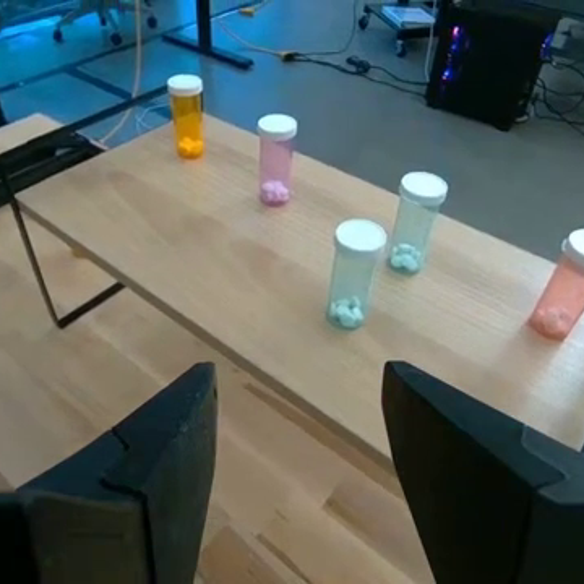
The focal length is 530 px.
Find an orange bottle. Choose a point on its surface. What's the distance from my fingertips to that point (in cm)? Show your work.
Where the fingertips would meet: at (310, 381), depth ≈ 10.9 cm
Orange bottle: at (188, 117), depth ≈ 42.4 cm
Forward = object depth - fingertip depth = 42.4 - 10.9 = 31.5 cm
Right of the fingertips ≈ -6.7 cm
Down from the fingertips ≈ -15.9 cm
Distance = √(forward² + right² + down²) = √(31.5² + (-6.7)² + (-15.9)²) = 35.9 cm
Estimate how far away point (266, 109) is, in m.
2.749
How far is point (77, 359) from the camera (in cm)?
47.8
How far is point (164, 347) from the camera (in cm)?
48.9
